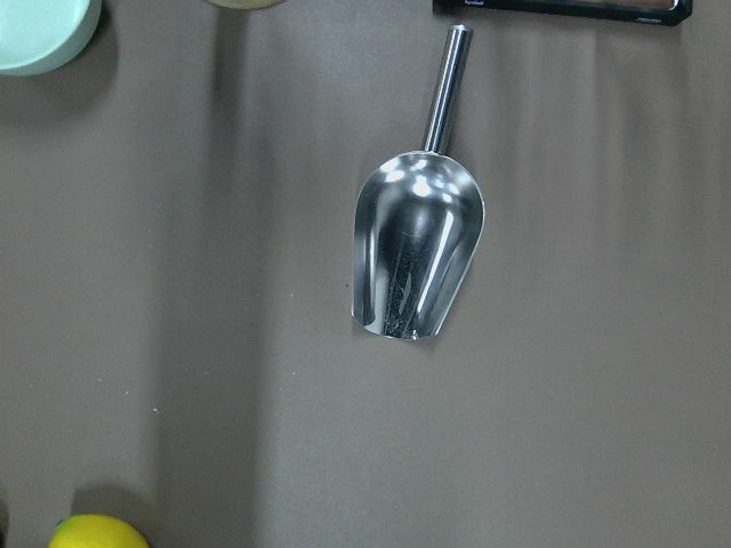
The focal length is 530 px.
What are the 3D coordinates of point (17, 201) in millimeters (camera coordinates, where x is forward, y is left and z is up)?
(427, 283, 57)

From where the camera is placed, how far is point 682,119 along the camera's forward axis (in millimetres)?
449

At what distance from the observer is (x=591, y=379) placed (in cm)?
44.1

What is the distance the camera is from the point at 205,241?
0.431 m

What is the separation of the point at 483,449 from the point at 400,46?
0.342m

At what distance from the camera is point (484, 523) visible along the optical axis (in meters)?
0.434

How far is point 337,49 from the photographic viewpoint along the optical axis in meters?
0.440

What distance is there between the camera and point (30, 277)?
0.425 m

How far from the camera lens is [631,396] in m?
0.442

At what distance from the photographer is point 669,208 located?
0.447m

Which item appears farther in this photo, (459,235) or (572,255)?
(572,255)

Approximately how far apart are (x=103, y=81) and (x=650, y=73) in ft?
1.502

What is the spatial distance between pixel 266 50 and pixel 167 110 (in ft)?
0.313

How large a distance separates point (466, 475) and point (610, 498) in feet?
0.402

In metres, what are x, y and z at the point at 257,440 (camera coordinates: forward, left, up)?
(0.429, 0.089, -0.136)

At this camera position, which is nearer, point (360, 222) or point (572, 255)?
point (360, 222)

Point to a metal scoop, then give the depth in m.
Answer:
[417,246], 0.414 m
